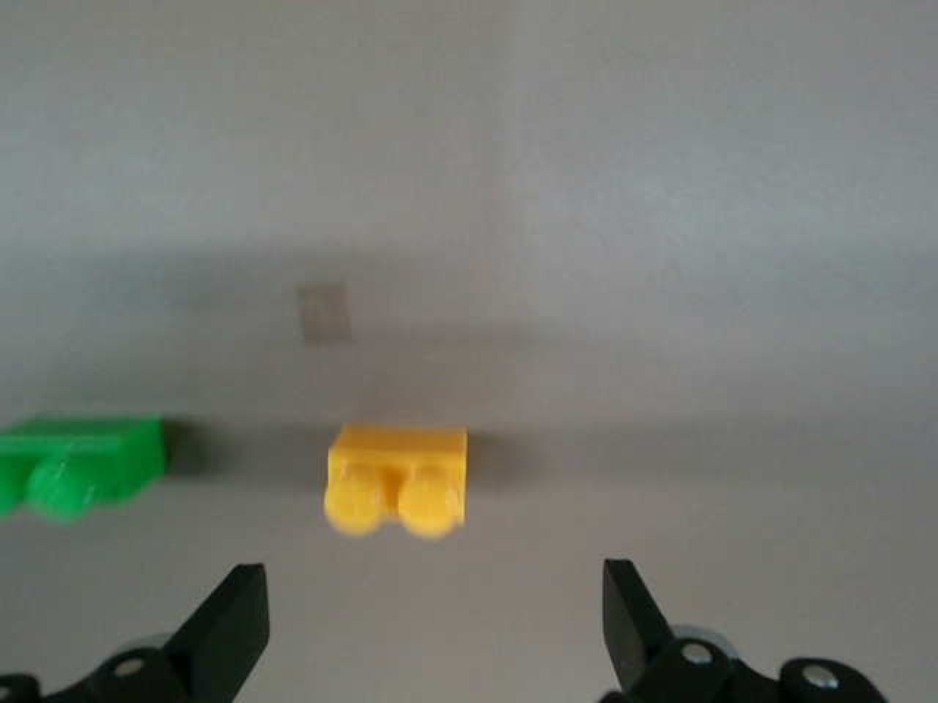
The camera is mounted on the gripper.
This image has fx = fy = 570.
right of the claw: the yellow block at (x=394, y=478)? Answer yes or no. No.
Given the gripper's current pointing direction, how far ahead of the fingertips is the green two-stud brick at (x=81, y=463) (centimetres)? 7.7 centimetres.
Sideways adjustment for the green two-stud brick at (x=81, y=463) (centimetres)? Left by 15.8 centimetres.
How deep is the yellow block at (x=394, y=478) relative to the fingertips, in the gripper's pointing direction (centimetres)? 9.7 centimetres.
